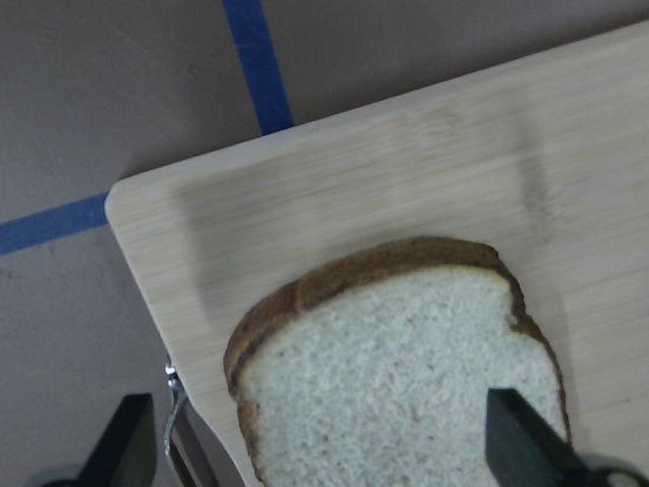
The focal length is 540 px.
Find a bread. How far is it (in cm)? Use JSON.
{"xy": [360, 370], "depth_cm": 16.7}
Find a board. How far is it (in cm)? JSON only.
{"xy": [520, 157], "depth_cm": 15.6}
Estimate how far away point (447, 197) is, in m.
0.16
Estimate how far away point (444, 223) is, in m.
0.16
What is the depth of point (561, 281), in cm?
17.3
